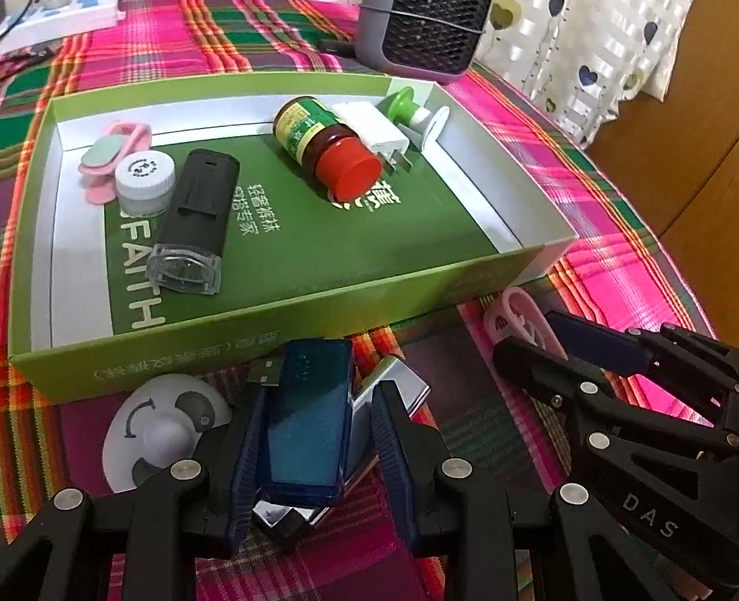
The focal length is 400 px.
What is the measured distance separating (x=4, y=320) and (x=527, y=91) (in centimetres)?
89.2

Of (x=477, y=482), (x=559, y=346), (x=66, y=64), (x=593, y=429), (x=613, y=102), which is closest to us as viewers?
(x=477, y=482)

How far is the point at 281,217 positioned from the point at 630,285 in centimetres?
24.6

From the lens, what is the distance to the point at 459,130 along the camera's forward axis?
237 mm

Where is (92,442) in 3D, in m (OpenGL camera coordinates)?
(-0.086, -0.047, -0.098)

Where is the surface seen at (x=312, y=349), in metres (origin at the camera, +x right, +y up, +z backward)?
(-0.018, -0.016, -0.123)

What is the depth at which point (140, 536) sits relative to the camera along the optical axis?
0.052 m

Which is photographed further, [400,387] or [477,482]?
[400,387]

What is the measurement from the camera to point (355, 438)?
0.123 metres

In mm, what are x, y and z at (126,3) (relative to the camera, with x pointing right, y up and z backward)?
(-271, 353, -303)

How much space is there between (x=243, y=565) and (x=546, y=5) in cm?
81.9

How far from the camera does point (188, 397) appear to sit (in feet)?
0.331

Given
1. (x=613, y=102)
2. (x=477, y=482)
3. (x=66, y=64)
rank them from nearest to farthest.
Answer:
(x=477, y=482), (x=66, y=64), (x=613, y=102)

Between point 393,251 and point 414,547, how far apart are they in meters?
0.135

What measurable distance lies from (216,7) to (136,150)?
326 millimetres

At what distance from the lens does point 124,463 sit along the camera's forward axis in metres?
0.085

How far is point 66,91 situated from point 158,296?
0.194 metres

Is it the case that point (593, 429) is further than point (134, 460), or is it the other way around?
point (593, 429)

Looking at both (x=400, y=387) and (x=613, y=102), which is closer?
(x=400, y=387)

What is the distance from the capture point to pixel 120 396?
108mm

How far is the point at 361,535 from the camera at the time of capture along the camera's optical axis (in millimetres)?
112

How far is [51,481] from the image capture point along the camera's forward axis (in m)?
0.085

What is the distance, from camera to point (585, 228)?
0.867 feet
